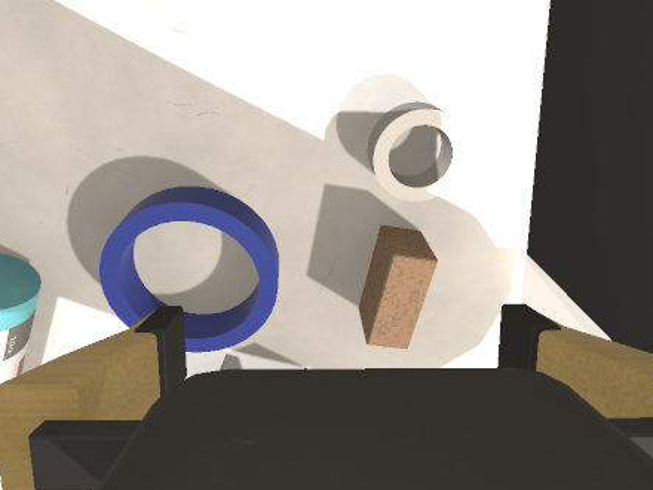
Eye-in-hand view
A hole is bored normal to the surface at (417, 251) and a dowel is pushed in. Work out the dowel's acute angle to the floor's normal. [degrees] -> 89 degrees.
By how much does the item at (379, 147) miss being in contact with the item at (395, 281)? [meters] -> 0.02 metres.
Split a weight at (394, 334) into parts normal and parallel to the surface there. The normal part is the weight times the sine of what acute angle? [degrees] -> 90 degrees.
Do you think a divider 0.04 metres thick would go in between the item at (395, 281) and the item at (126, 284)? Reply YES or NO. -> YES.
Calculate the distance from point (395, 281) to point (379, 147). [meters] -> 0.07 metres.
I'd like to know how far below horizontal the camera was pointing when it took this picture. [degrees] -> 62 degrees.
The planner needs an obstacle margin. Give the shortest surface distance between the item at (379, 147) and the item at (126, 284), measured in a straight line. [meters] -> 0.07 metres.
